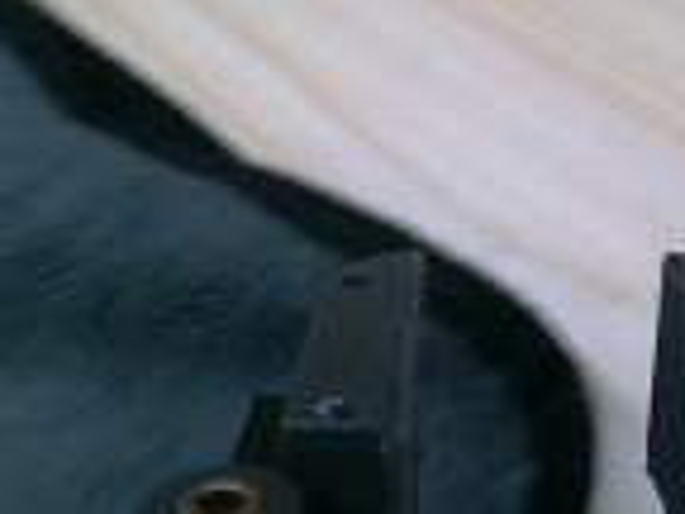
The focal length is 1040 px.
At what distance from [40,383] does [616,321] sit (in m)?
0.089

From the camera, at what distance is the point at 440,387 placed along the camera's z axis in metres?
0.150

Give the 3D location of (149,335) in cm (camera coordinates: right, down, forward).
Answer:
(-2.9, 1.2, 16.2)

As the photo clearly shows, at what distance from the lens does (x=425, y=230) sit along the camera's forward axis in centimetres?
17.5

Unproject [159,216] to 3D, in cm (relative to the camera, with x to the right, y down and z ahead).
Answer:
(-2.9, -0.7, 17.1)

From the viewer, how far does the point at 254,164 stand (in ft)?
0.605

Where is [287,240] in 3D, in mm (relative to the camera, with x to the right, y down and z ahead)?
(-8, -3, 165)

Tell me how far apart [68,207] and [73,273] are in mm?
13

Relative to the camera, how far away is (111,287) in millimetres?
166

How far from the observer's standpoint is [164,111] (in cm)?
19.5

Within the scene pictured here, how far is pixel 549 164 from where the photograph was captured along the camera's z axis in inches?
7.04

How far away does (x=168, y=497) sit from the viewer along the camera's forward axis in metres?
0.073

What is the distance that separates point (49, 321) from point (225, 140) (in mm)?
48

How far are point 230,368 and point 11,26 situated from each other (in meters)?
0.089

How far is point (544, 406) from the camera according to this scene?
0.149 meters

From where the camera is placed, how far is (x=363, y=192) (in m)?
0.181

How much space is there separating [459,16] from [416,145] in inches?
1.34

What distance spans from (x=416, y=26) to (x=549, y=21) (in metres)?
0.026
